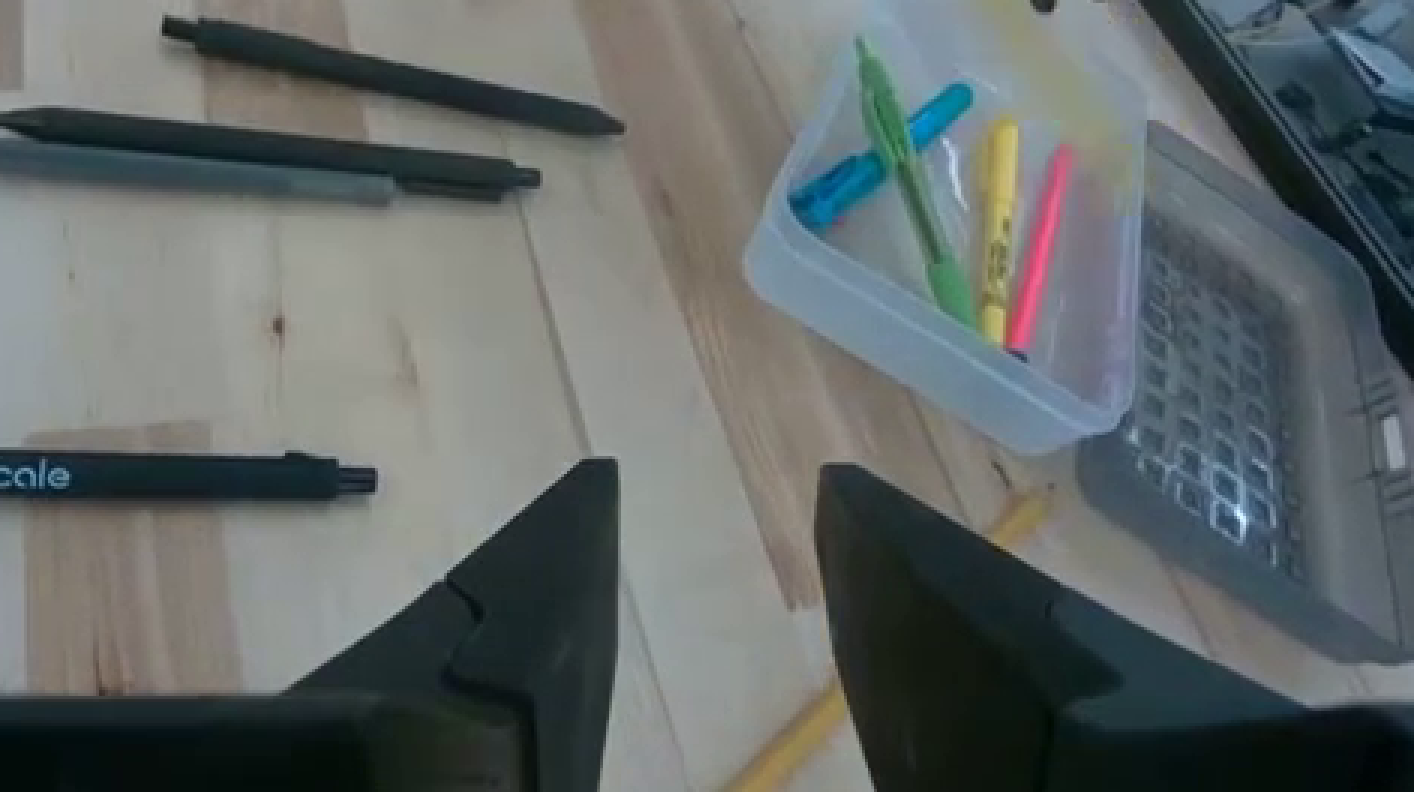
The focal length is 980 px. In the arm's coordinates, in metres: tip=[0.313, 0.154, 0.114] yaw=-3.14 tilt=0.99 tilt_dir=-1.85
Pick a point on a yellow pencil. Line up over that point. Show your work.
Yellow pencil: at (797, 742)
Spot straight below the gripper: (437, 716)
Offset right in the picture: about 0.091 m
Offset up in the picture: about 0.002 m
Picture right, in the arm's axes = (cos(yaw), sin(yaw)) = (cos(-3.14), sin(-3.14)) = (-1.000, -0.002)
Picture up, in the arm's axes = (-sin(yaw), cos(yaw)) = (0.002, -1.000)
Move = offset right * picture right + offset up * picture up = 0.091 * (-1.000, -0.002) + 0.002 * (0.002, -1.000) = (-0.091, -0.002) m
Goal = tip + move = (0.313, 0.154) + (-0.091, -0.002) = (0.222, 0.152) m
Length of the move = sqrt((-0.091)^2 + (-0.002)^2) = 0.091 m
Lined up to begin with (within 0.02 m)? 0.091 >= 0.02, so no
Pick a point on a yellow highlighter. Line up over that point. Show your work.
Yellow highlighter: at (1004, 145)
Spot straight below the gripper: (437, 716)
Offset right in the picture: about 0.211 m
Offset up in the picture: about 0.244 m
Picture right, in the arm's axes = (cos(yaw), sin(yaw)) = (cos(-3.14), sin(-3.14)) = (-1.000, -0.002)
Picture up, in the arm's axes = (-sin(yaw), cos(yaw)) = (0.002, -1.000)
Move = offset right * picture right + offset up * picture up = 0.211 * (-1.000, -0.002) + 0.244 * (0.002, -1.000) = (-0.211, -0.244) m
Goal = tip + move = (0.313, 0.154) + (-0.211, -0.244) = (0.102, -0.090) m
Length of the move = sqrt((-0.211)^2 + (-0.244)^2) = 0.323 m
Lined up to begin with (within 0.02 m)? 0.323 >= 0.02, so no
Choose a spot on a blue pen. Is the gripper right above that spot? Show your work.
Blue pen: at (839, 190)
Spot straight below the gripper: (437, 716)
Offset right in the picture: about 0.122 m
Offset up in the picture: about 0.188 m
Picture right, in the arm's axes = (cos(yaw), sin(yaw)) = (cos(-3.14), sin(-3.14)) = (-1.000, -0.002)
Picture up, in the arm's axes = (-sin(yaw), cos(yaw)) = (0.002, -1.000)
Move = offset right * picture right + offset up * picture up = 0.122 * (-1.000, -0.002) + 0.188 * (0.002, -1.000) = (-0.122, -0.188) m
Goal = tip + move = (0.313, 0.154) + (-0.122, -0.188) = (0.191, -0.034) m
Length of the move = sqrt((-0.122)^2 + (-0.188)^2) = 0.224 m
Lined up (within 0.02 m)? 0.224 >= 0.02, so no
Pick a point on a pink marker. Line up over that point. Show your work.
Pink marker: at (1064, 154)
Spot straight below the gripper: (437, 716)
Offset right in the picture: about 0.255 m
Offset up in the picture: about 0.261 m
Picture right, in the arm's axes = (cos(yaw), sin(yaw)) = (cos(-3.14), sin(-3.14)) = (-1.000, -0.002)
Picture up, in the arm's axes = (-sin(yaw), cos(yaw)) = (0.002, -1.000)
Move = offset right * picture right + offset up * picture up = 0.255 * (-1.000, -0.002) + 0.261 * (0.002, -1.000) = (-0.254, -0.262) m
Goal = tip + move = (0.313, 0.154) + (-0.254, -0.262) = (0.059, -0.108) m
Length of the move = sqrt((-0.254)^2 + (-0.262)^2) = 0.365 m
Lined up to begin with (within 0.02 m)? 0.365 >= 0.02, so no
